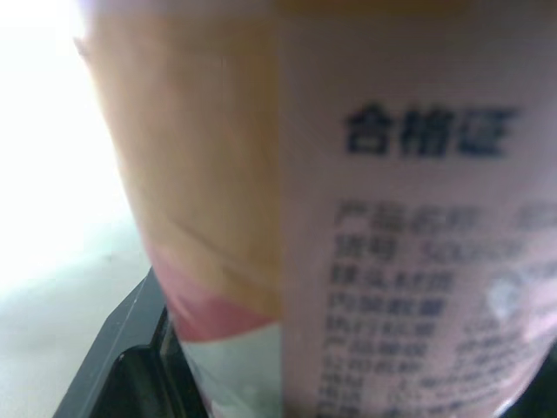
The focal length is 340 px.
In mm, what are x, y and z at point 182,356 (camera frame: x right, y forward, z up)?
(-17, 61, -26)

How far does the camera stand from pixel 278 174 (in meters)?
0.045

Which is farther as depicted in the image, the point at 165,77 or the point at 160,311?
the point at 160,311

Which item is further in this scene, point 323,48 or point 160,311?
point 160,311

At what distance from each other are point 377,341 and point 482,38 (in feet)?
0.142

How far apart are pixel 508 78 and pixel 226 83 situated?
0.109 ft

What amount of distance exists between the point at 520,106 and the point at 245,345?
0.051 meters

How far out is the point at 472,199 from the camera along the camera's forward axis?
0.044m

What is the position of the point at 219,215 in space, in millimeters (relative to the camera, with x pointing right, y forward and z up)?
(-8, 49, -1)

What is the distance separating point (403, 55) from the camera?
0.038 meters

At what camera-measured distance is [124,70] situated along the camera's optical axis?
0.047 meters

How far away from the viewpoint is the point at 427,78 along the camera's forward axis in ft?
0.128

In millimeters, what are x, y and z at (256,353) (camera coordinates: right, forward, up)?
(-4, 57, -24)

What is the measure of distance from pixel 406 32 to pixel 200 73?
0.081 feet

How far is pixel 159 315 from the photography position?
0.064m

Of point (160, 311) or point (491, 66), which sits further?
point (160, 311)

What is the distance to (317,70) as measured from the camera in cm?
4.0

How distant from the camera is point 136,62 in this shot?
45 millimetres

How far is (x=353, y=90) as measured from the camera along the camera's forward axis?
4.0cm
